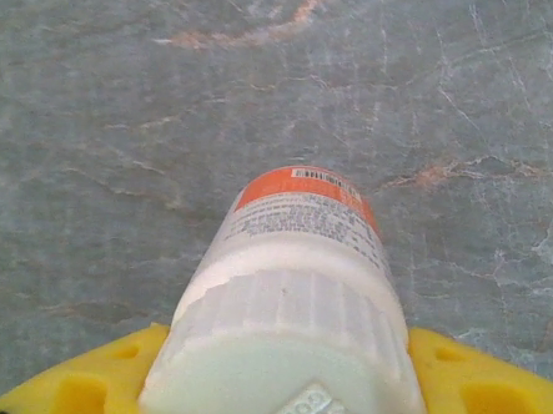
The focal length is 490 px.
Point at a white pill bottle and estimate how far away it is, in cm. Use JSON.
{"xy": [281, 378], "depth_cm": 7.1}
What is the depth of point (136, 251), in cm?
32.3
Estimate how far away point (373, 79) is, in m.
0.260
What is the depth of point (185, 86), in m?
0.301
